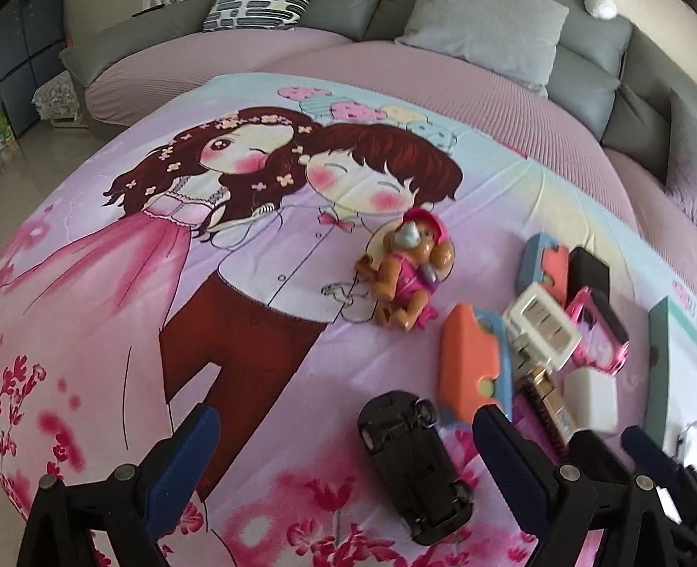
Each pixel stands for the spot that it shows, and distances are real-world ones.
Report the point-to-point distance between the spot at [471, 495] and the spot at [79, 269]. About 286 millimeters apart.
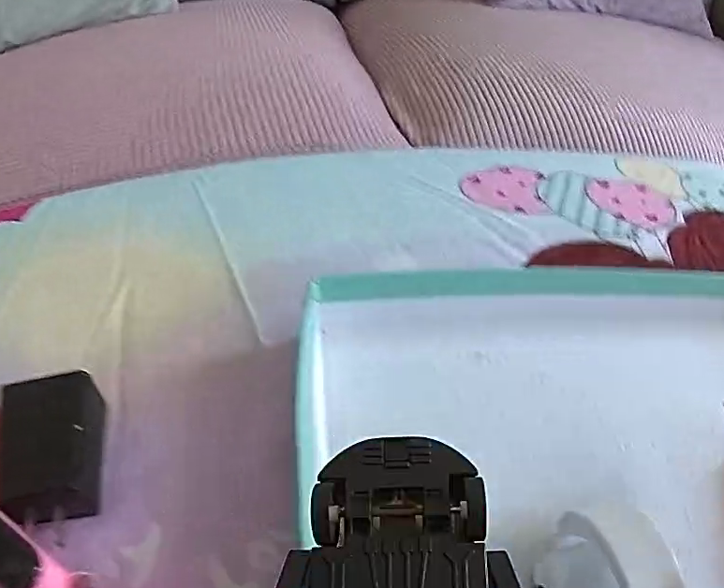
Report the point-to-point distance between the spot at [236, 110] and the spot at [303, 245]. About 210 millimeters apart.
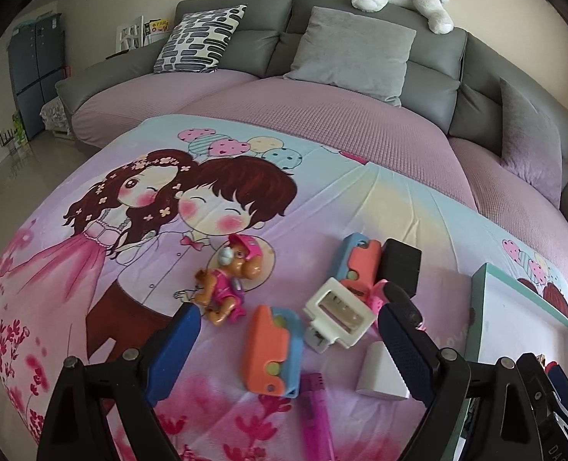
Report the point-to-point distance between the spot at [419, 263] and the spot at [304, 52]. About 777 millimeters apart.
